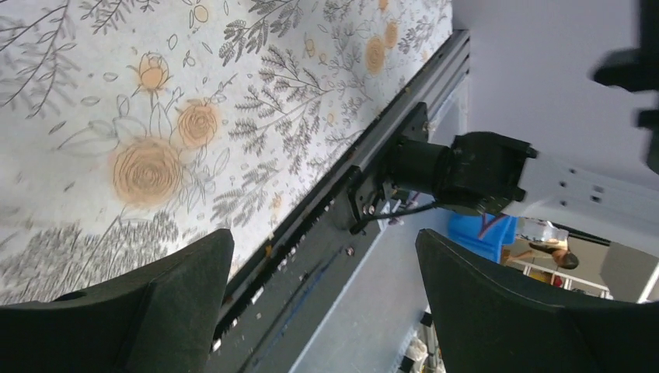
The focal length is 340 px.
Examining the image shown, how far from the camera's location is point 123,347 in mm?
69

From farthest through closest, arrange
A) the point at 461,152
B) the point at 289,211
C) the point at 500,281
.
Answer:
the point at 461,152
the point at 289,211
the point at 500,281

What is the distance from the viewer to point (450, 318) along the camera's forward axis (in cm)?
10.8

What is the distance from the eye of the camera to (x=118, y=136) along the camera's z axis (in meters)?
0.174

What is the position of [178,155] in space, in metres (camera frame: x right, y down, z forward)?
(-0.093, -0.021, 0.203)

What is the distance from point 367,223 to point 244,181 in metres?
0.194

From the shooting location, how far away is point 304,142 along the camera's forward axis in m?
0.295

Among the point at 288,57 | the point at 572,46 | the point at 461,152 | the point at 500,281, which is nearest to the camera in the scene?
the point at 500,281

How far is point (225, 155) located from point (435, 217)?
51.5 centimetres

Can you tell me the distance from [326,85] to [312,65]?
2.6 cm

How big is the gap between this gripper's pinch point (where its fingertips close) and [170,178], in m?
0.112

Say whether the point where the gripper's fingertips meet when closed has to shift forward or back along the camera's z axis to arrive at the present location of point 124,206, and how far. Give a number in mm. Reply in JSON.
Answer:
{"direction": "forward", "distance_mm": 35}

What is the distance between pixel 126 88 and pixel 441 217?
2.060ft

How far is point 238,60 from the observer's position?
0.222 meters

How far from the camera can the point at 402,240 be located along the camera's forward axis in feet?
1.774

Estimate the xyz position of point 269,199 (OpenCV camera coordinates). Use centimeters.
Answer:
(-5.1, 0.8, 27.6)

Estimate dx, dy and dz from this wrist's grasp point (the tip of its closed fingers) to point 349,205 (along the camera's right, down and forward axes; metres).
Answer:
(0.022, -0.001, 0.227)

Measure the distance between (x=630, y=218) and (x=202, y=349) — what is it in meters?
0.370

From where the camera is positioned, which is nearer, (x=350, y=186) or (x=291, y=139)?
(x=291, y=139)

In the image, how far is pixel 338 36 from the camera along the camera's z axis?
30.1 centimetres

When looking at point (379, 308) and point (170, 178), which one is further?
point (379, 308)

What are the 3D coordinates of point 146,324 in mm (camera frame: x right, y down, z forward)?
(-43, 32, 78)

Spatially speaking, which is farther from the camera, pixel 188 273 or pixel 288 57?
pixel 288 57

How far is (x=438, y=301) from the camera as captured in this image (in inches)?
4.69

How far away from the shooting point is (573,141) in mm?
610

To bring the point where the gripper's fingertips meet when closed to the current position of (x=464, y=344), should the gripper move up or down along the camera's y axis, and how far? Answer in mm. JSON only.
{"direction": "down", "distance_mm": 27}

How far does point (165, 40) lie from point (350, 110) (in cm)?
19.6
